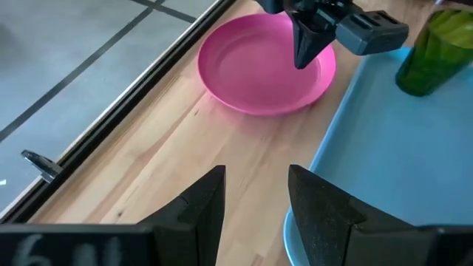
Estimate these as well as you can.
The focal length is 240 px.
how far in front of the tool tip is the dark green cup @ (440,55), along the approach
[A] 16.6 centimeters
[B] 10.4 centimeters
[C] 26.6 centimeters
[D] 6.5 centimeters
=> [C] 26.6 centimeters
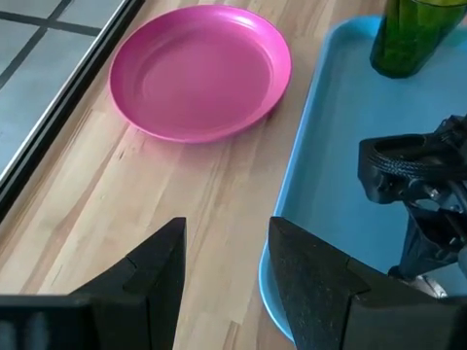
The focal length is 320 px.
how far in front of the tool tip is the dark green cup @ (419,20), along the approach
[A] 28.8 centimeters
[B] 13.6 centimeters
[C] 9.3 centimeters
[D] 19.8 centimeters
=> [A] 28.8 centimeters
